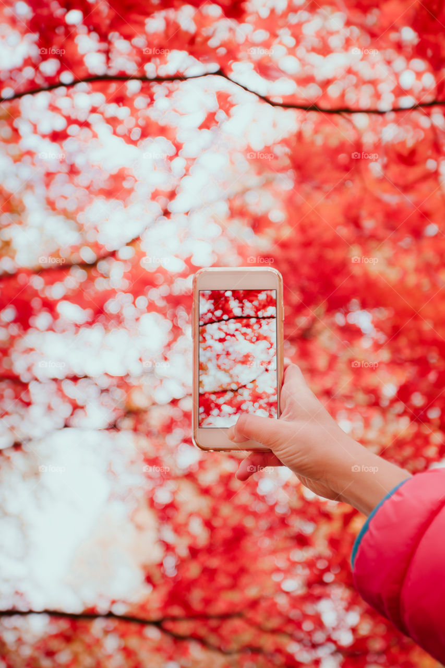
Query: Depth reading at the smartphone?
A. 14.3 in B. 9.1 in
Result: A.
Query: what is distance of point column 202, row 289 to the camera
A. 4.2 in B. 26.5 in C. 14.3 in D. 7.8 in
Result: C.
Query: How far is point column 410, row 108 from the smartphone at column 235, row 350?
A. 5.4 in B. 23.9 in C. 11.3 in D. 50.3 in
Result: C.
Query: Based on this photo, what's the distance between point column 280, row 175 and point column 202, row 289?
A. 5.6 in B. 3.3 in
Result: A.
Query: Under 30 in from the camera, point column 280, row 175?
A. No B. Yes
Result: B.
